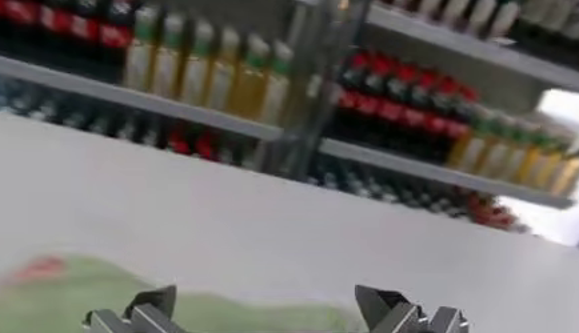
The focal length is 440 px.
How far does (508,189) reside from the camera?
139.5 centimetres

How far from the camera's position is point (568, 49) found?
1.34 m

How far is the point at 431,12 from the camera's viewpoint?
121.4 cm

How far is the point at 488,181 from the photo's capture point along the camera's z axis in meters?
1.37

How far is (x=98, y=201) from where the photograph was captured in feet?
1.51

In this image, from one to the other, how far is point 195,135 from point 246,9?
437 mm

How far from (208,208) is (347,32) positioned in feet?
2.15

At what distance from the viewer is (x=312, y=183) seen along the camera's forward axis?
1.35m

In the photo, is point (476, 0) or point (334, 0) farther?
point (476, 0)

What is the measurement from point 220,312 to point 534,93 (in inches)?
67.07

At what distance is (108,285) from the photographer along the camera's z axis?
35.3 centimetres

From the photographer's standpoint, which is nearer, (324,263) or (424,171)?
(324,263)

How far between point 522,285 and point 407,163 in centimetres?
69.4

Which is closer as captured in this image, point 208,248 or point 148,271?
point 148,271

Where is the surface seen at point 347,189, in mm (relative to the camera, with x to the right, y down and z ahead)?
(175, 73, 1373)

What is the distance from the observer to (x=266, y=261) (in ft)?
1.54

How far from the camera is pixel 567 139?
4.618ft

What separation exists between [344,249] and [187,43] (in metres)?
0.77

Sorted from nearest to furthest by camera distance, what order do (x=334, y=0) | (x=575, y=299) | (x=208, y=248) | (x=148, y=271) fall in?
(x=148, y=271) → (x=208, y=248) → (x=575, y=299) → (x=334, y=0)

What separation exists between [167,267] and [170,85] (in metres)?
0.79

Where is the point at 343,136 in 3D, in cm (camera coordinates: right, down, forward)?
(15.0, -8.4, 127.4)

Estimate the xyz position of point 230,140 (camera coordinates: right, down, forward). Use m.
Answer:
(-0.190, -0.081, 1.377)

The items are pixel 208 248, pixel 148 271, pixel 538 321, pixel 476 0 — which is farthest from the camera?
pixel 476 0
